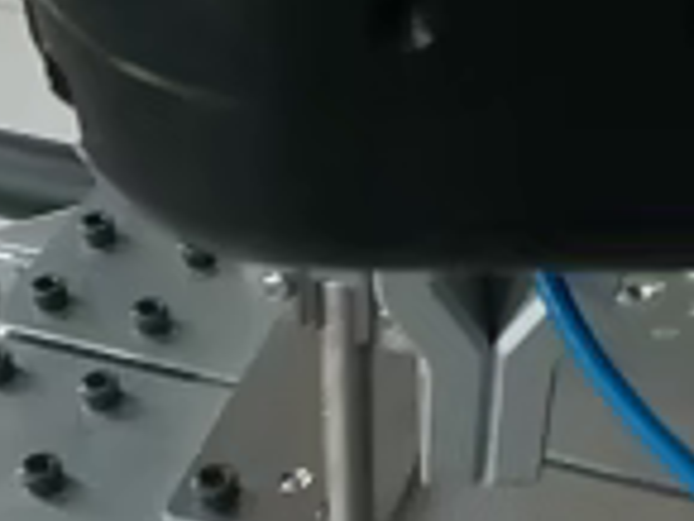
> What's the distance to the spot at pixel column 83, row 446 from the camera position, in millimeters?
351 mm
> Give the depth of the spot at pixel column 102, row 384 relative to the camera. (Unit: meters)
0.37 m
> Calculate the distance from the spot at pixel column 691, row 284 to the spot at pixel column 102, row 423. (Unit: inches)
6 in
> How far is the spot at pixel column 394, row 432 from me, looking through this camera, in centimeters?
35 cm
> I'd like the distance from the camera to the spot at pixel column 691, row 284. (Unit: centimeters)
39 cm
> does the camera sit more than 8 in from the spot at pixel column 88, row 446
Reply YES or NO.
YES
